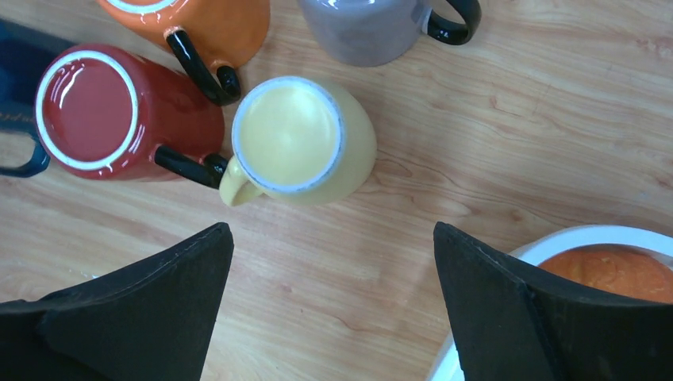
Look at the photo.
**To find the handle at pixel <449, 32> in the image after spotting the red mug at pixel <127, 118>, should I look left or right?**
right

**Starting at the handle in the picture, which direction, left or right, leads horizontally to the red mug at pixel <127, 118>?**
left

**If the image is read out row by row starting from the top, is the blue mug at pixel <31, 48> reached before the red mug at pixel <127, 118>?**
yes

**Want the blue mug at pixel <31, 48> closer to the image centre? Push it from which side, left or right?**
left

